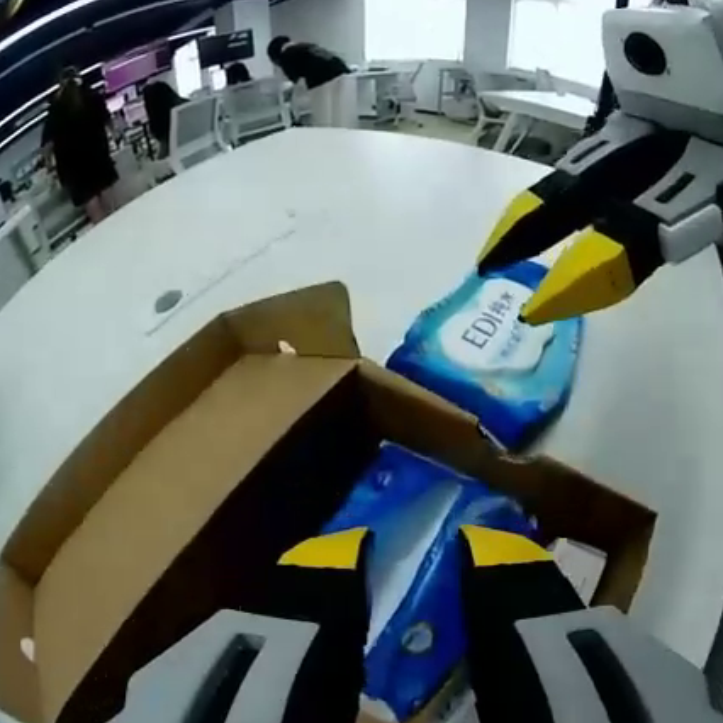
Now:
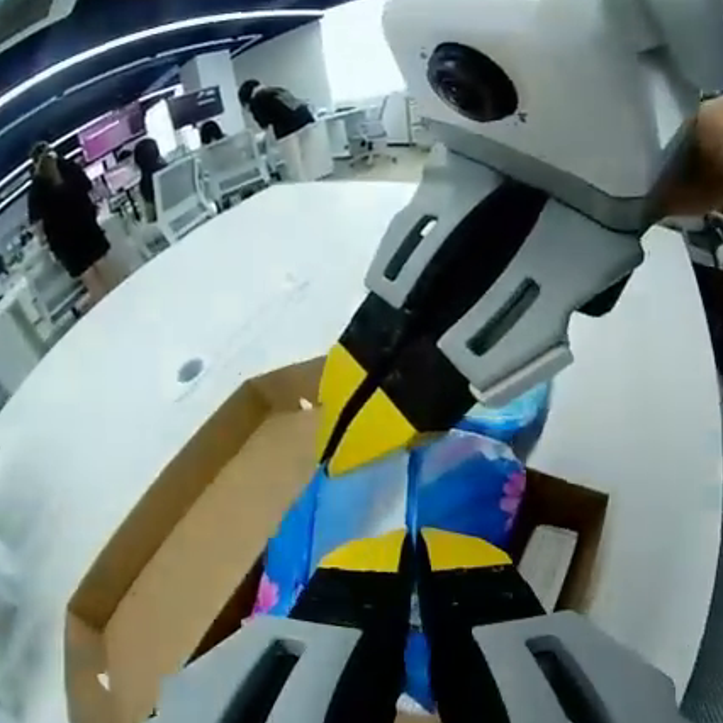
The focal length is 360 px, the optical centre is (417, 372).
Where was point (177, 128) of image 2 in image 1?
[204, 67]
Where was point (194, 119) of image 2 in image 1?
[222, 60]
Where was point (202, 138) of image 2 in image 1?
[228, 79]
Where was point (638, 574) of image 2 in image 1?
[645, 601]
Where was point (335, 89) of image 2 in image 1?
[369, 49]
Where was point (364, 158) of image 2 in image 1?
[389, 120]
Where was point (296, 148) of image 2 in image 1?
[327, 97]
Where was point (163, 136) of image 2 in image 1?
[189, 75]
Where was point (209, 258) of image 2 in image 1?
[212, 190]
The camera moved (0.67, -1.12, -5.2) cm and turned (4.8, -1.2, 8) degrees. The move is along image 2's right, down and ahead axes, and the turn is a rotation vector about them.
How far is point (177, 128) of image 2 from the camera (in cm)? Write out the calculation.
Same point in image 1: (204, 67)
Lens distortion: too large to triangulate
Depth ≈ 226.7 cm
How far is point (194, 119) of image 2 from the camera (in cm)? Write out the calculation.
Same point in image 1: (222, 60)
Lens distortion: too large to triangulate
Depth ≈ 237.2 cm
